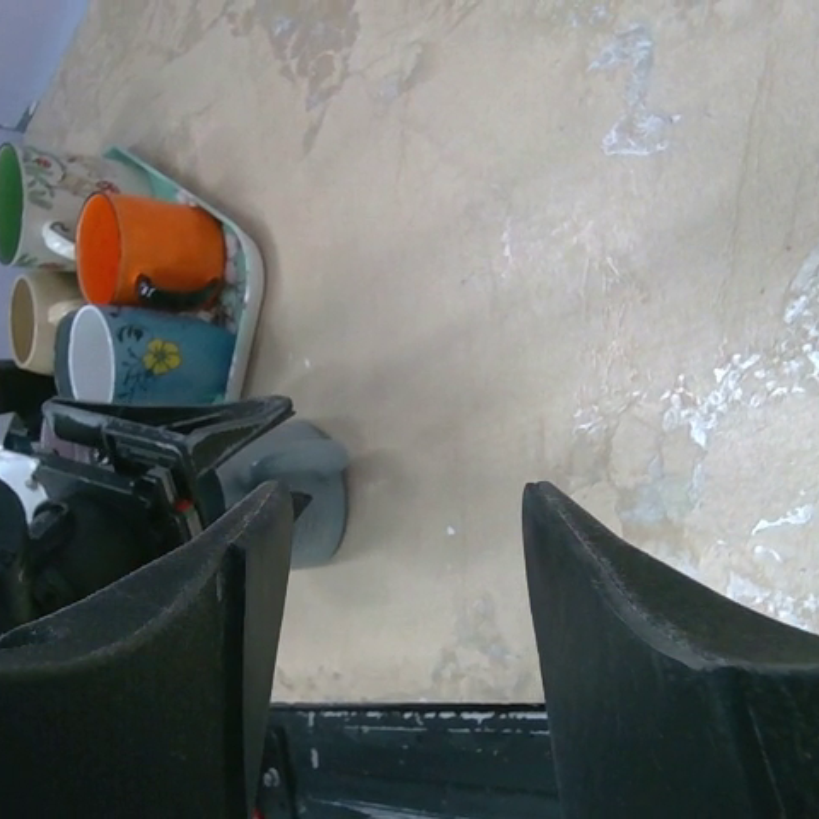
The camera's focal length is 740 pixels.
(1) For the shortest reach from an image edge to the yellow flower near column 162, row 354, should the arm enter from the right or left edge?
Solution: Left
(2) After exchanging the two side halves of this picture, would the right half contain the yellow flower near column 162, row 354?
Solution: Yes
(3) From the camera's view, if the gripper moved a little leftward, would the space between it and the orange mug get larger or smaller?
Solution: Smaller
